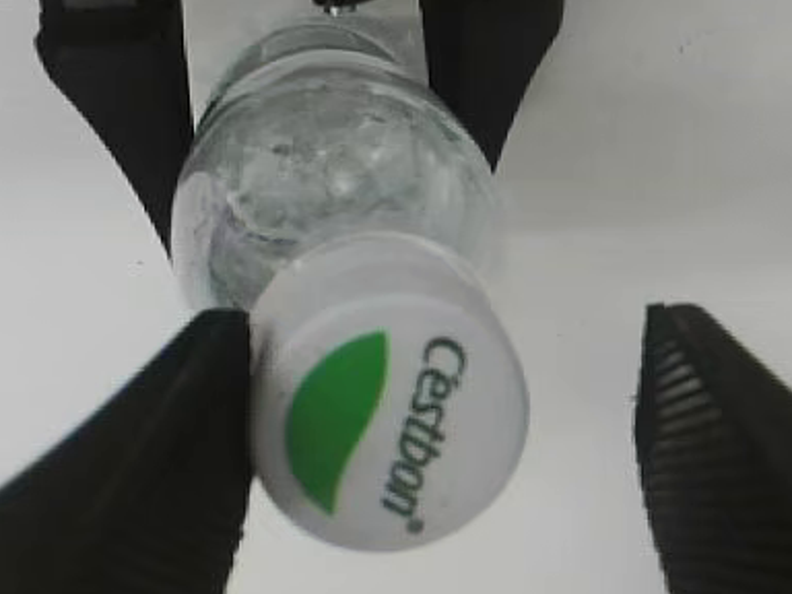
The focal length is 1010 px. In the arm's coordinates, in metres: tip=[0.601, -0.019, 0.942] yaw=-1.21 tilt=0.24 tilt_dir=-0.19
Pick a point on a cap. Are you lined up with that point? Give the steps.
Cap: pixel (392, 405)
Where the gripper would land: (453, 384)
Error right in the image ≈ -0.008 m
Error up in the image ≈ 0.003 m
Image right, in the arm's axes = (cos(yaw), sin(yaw)) = (cos(-1.21), sin(-1.21)) = (0.353, -0.936)
Image up, in the arm's axes = (-sin(yaw), cos(yaw)) = (0.936, 0.353)
Move = error right × image right + error up × image up = -0.008 × (0.353, -0.936) + 0.003 × (0.936, 0.353) = (0.000, 0.009) m
New position = tip + move = (0.601, -0.019) + (0.000, 0.009) = (0.601, -0.010) m
Length of the move = √(0.000² + 0.009²) = 0.009 m
Lined up (within 0.02 m)? 0.009 < 0.02, so yes
